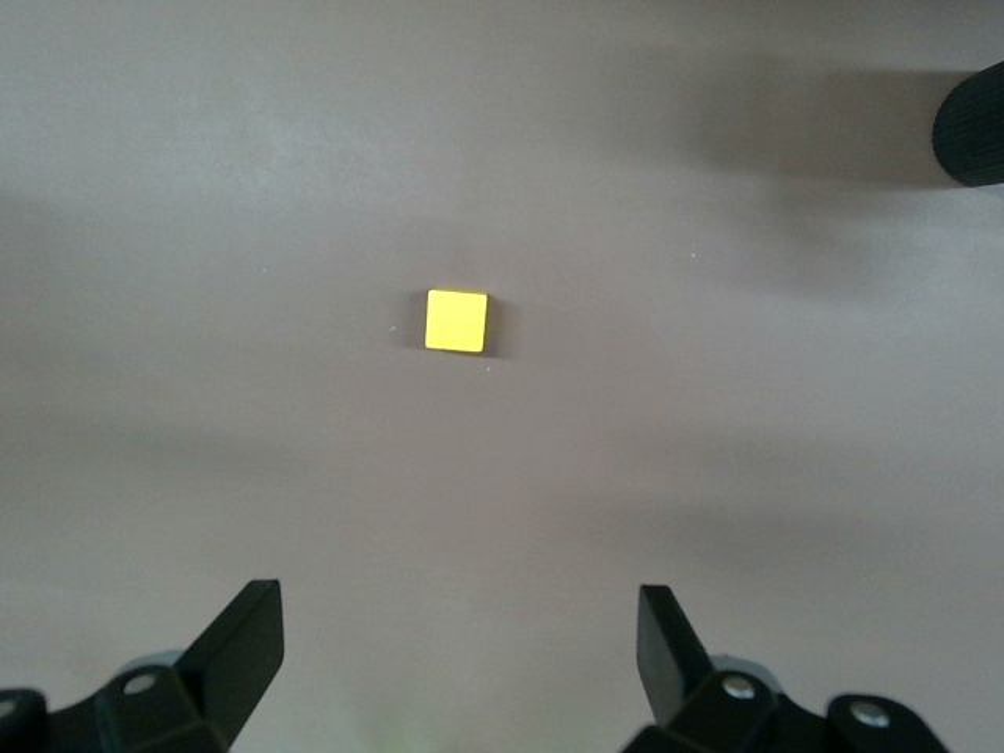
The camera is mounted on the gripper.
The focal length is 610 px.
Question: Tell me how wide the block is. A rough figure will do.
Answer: roughly 2 in

